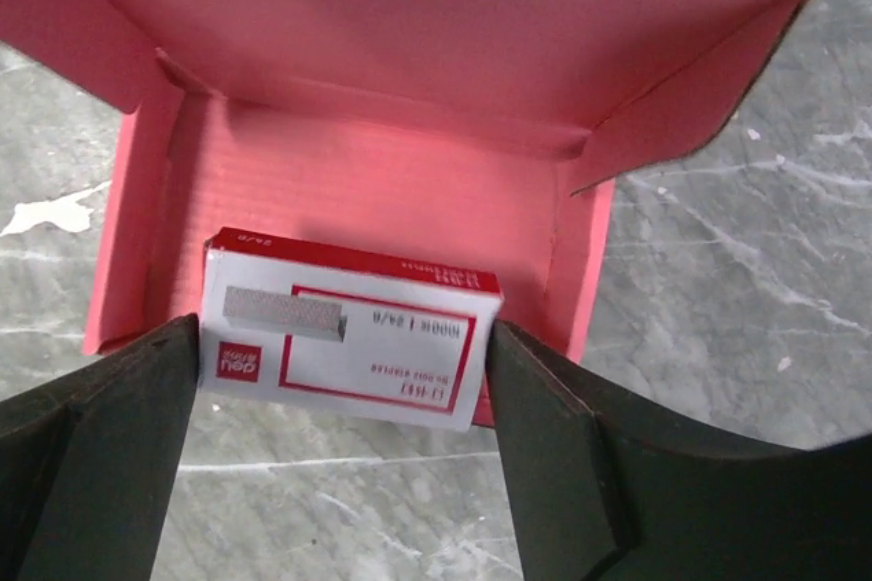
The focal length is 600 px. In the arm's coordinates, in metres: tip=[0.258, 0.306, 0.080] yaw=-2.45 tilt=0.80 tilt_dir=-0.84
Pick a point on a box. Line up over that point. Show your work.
Box: at (346, 331)
Spot straight below the gripper: (344, 331)
Gap right in the picture ≈ 0.002 m
Gap up in the picture ≈ 0.002 m
Picture right, in the arm's axes = (cos(yaw), sin(yaw)) = (cos(-2.45), sin(-2.45)) = (-0.770, -0.638)
Picture up, in the arm's axes = (-sin(yaw), cos(yaw)) = (0.638, -0.770)
Move = gap right · picture right + gap up · picture up = 0.002 · (-0.770, -0.638) + 0.002 · (0.638, -0.770) = (0.000, -0.003) m
Goal = tip + move = (0.258, 0.306) + (0.000, -0.003) = (0.258, 0.303) m
Length of the move = √(0.000² + (-0.003)²) = 0.003 m
Lined up already (within 0.02 m)? 0.003 < 0.02, so yes
